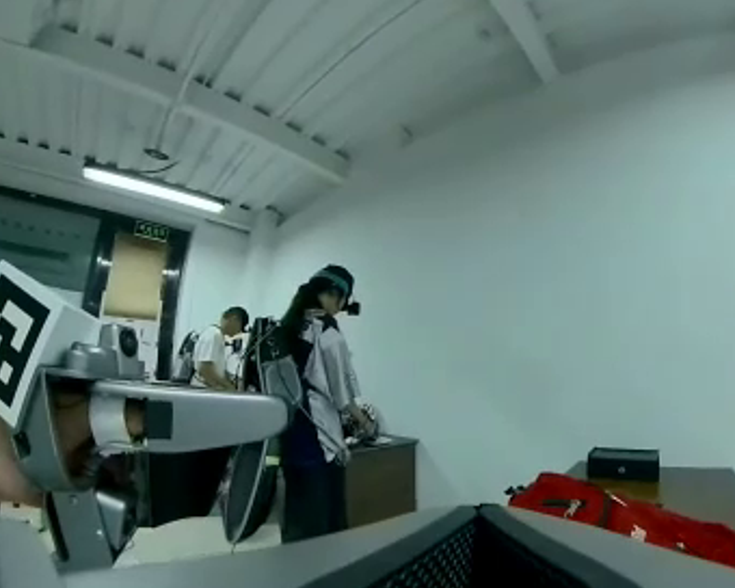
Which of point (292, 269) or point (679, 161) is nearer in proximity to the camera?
point (679, 161)

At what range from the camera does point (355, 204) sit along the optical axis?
8.225ft

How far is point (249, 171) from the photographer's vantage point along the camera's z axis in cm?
300.0

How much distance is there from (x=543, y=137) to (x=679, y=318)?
3.530 ft

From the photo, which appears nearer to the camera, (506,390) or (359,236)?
(506,390)

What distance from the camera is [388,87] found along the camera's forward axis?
197.4 cm

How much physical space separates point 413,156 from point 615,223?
1392mm

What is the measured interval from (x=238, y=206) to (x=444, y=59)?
258.6cm

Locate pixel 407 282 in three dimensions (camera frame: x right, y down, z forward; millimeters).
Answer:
(223, -70, 1892)

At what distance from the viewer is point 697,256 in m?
0.770

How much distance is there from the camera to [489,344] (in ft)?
4.549

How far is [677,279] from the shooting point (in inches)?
31.99

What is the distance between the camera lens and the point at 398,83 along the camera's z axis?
191.8cm

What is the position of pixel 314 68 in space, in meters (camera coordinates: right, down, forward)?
(-0.387, -1.346, 1.918)

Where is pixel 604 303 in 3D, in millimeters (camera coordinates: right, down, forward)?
(876, 7, 1016)

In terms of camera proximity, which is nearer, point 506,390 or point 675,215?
point 675,215

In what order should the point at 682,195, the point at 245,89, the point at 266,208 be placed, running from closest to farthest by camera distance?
1. the point at 682,195
2. the point at 245,89
3. the point at 266,208

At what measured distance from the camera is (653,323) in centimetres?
85.1

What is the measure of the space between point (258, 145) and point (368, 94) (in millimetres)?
861

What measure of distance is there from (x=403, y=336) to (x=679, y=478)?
4.867 ft

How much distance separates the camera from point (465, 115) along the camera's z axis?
185.2 cm

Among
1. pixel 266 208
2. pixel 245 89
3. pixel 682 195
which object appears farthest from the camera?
pixel 266 208

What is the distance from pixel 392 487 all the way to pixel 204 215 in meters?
3.180
